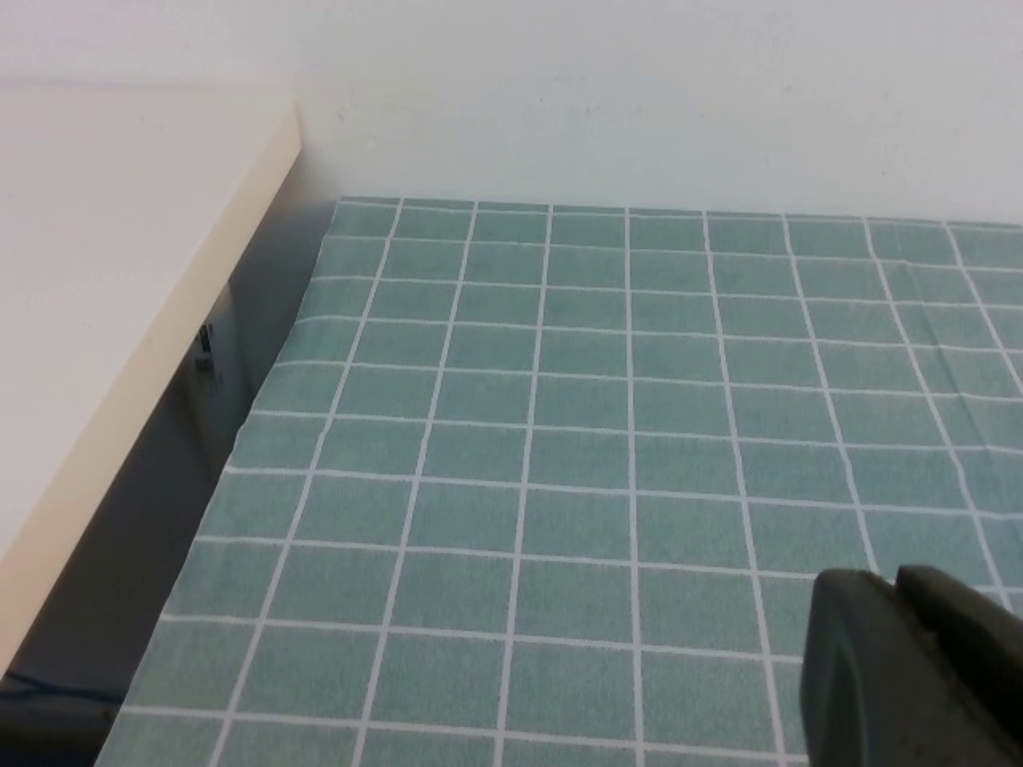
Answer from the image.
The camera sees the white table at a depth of 48.6 cm.
